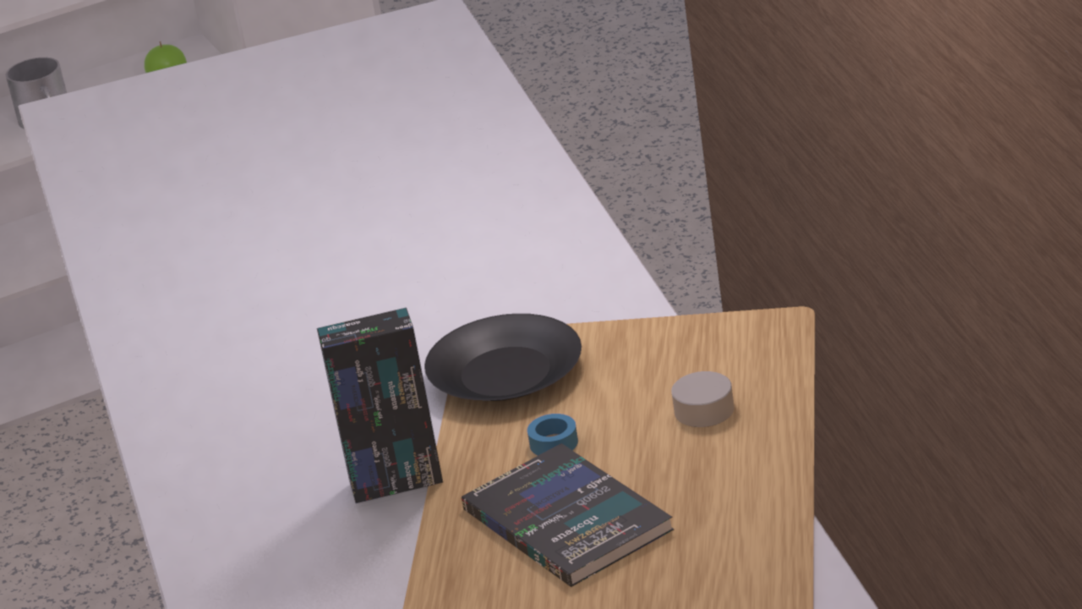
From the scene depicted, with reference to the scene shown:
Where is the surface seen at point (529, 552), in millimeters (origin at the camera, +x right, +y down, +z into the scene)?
(-10, 228, 2532)

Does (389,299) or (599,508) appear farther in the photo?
(389,299)

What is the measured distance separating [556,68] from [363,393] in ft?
9.03

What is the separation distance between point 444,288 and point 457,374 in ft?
0.62

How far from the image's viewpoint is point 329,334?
8.455 ft

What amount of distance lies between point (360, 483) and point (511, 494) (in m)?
0.15

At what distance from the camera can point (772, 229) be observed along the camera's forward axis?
3606 millimetres

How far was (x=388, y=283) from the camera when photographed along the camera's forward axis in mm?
3004

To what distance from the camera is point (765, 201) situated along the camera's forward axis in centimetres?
360.2

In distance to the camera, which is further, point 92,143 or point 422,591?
point 92,143

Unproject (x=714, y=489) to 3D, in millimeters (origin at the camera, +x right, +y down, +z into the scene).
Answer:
(163, 173, 2587)

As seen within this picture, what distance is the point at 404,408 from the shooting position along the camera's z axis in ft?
8.56

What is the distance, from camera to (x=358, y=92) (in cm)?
341.6

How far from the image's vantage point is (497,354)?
2.84 meters

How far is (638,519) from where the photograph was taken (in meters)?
2.54

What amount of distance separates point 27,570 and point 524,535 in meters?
1.74

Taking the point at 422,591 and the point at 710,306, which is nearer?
the point at 422,591
